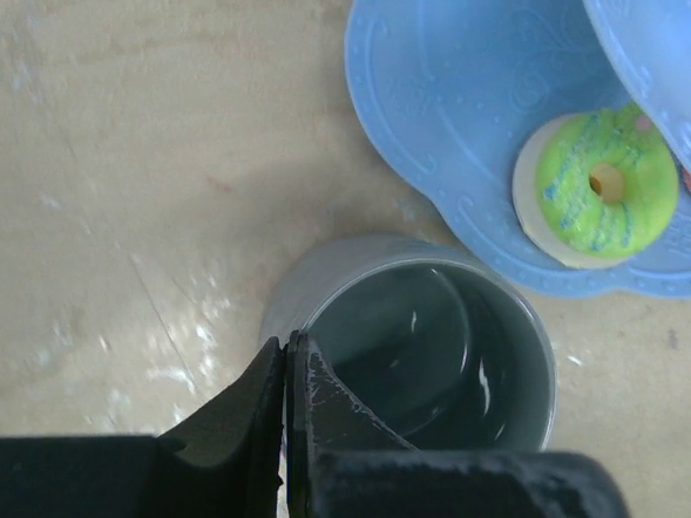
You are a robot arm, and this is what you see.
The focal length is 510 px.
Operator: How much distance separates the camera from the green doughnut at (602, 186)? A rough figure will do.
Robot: approx. 209 millimetres
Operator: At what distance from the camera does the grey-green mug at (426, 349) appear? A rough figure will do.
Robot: approx. 205 millimetres
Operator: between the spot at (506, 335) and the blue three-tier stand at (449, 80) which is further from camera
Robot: the blue three-tier stand at (449, 80)
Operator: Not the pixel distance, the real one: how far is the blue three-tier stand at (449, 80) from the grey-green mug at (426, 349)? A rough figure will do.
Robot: approx. 120 millimetres
